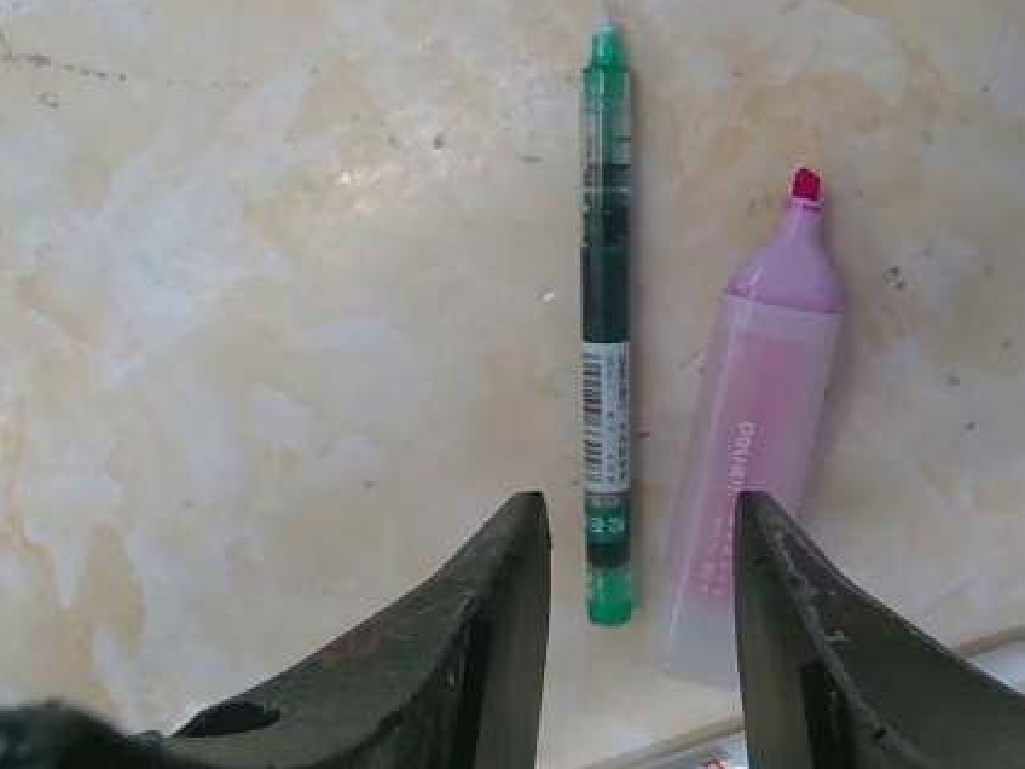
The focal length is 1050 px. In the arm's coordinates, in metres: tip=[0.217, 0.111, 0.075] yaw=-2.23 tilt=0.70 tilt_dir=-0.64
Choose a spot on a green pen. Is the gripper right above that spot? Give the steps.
Green pen: pixel (607, 107)
Where the gripper would land: (654, 417)
Error right in the picture ≈ -0.009 m
Error up in the picture ≈ 0.062 m
Picture right, in the arm's axes = (cos(yaw), sin(yaw)) = (cos(-2.23), sin(-2.23)) = (-0.612, -0.790)
Picture up, in the arm's axes = (-sin(yaw), cos(yaw)) = (0.790, -0.612)
Move = error right × picture right + error up × picture up = -0.009 × (-0.612, -0.790) + 0.062 × (0.790, -0.612) = (0.054, -0.031) m
Goal = tip + move = (0.217, 0.111) + (0.054, -0.031) = (0.271, 0.080) m
Distance to move = √(0.054² + (-0.031)²) = 0.062 m
Lined up (within 0.02 m)? 0.062 ≥ 0.02, so no
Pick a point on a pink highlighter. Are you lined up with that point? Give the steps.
Pink highlighter: pixel (779, 303)
Where the gripper would land: (654, 417)
Error right in the picture ≈ 0.023 m
Error up in the picture ≈ 0.026 m
Picture right, in the arm's axes = (cos(yaw), sin(yaw)) = (cos(-2.23), sin(-2.23)) = (-0.612, -0.790)
Picture up, in the arm's axes = (-sin(yaw), cos(yaw)) = (0.790, -0.612)
Move = error right × picture right + error up × picture up = 0.023 × (-0.612, -0.790) + 0.026 × (0.790, -0.612) = (0.006, -0.034) m
Goal = tip + move = (0.217, 0.111) + (0.006, -0.034) = (0.223, 0.077) m
Distance to move = √(0.006² + (-0.034)²) = 0.035 m
Lined up (within 0.02 m)? 0.035 ≥ 0.02, so no
